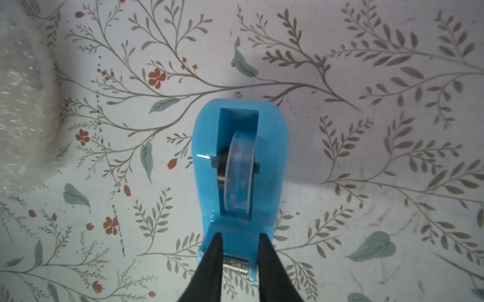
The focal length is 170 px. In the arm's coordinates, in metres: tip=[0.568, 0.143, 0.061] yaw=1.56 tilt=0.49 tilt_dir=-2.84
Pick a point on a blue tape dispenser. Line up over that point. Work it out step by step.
Blue tape dispenser: pixel (239, 147)
Going straight down, the gripper lands at: (242, 238)
Error right in the image ≈ 0.000 m
Error up in the image ≈ 0.051 m
Image right, in the arm's axes = (cos(yaw), sin(yaw)) = (cos(1.56), sin(1.56)) = (0.011, 1.000)
Image up, in the arm's axes = (-sin(yaw), cos(yaw)) = (-1.000, 0.011)
Move = error right × image right + error up × image up = 0.000 × (0.011, 1.000) + 0.051 × (-1.000, 0.011) = (-0.051, 0.001) m
New position = tip + move = (0.568, 0.143) + (-0.051, 0.001) = (0.517, 0.144) m
Length of the move = √((-0.051)² + 0.001²) = 0.051 m
Lined up before moving (within 0.02 m)? 0.051 ≥ 0.02, so no
